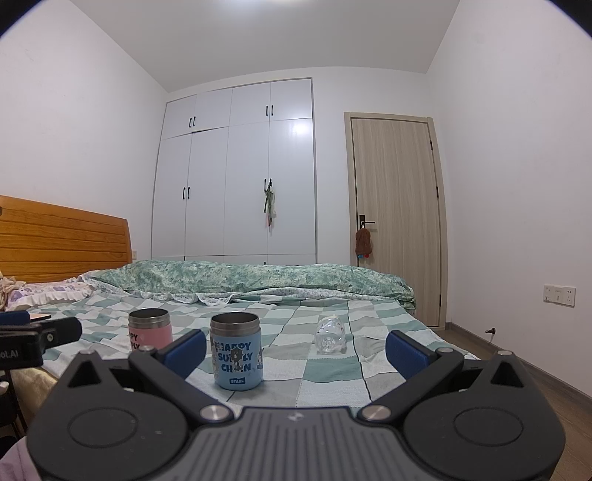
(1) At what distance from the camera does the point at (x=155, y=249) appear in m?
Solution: 2.60
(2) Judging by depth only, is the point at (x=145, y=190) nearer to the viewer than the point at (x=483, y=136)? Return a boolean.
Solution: false
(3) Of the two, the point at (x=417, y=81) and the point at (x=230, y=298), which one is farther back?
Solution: point at (x=417, y=81)
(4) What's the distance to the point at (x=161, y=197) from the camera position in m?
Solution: 2.58
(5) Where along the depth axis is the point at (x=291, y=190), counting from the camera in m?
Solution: 2.42
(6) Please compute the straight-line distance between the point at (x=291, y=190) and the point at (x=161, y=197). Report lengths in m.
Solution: 1.38
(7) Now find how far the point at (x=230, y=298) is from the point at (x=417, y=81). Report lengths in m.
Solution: 2.86
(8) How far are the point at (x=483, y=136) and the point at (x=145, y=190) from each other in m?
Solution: 3.07
